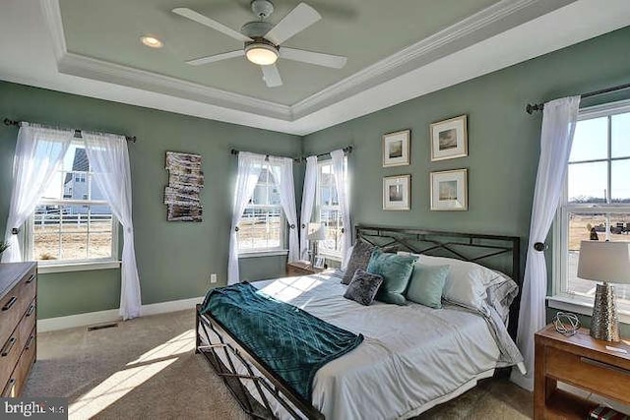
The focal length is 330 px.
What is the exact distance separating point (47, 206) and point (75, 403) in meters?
2.42

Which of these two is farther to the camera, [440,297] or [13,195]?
[13,195]

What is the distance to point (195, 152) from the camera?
461 centimetres

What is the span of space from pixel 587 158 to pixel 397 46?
179cm

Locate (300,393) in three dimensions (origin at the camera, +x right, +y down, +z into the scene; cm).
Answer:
(-7, 93, 164)

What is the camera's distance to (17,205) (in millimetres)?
3453

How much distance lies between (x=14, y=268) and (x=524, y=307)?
13.4 ft

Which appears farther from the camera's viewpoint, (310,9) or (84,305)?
(84,305)

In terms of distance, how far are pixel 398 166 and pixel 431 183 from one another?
552mm

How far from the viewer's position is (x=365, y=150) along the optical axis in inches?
175

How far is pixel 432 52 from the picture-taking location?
9.47ft

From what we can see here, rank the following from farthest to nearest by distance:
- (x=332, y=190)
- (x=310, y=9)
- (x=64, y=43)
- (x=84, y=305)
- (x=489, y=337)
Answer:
(x=332, y=190)
(x=84, y=305)
(x=64, y=43)
(x=489, y=337)
(x=310, y=9)

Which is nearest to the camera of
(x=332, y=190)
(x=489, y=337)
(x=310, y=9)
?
(x=310, y=9)

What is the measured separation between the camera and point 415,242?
3725 mm

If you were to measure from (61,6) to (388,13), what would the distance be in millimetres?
2445

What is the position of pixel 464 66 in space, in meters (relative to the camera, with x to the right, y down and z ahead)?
(1.35, -1.30, 2.95)

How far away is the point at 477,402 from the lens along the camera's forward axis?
7.84ft

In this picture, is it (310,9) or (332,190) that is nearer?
(310,9)

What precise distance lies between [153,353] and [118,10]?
2.98m

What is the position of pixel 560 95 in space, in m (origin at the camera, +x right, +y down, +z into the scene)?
(1.95, -0.91, 2.60)

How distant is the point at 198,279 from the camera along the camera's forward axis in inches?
184

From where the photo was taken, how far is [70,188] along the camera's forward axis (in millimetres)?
3885

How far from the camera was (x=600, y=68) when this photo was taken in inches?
94.5
